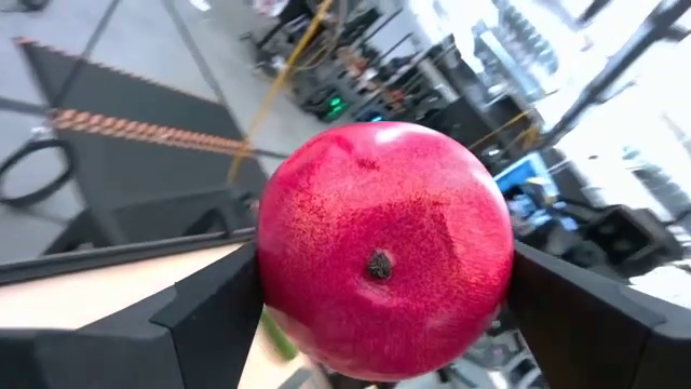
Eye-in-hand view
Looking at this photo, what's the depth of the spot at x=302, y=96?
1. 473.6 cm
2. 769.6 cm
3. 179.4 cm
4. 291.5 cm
1
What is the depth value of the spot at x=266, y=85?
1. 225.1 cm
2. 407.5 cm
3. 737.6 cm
2
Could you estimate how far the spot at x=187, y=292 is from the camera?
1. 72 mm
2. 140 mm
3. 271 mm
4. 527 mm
1
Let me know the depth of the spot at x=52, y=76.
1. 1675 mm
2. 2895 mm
1
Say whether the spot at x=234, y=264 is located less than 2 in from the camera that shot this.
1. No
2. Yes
1
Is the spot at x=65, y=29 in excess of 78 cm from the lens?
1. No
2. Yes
2
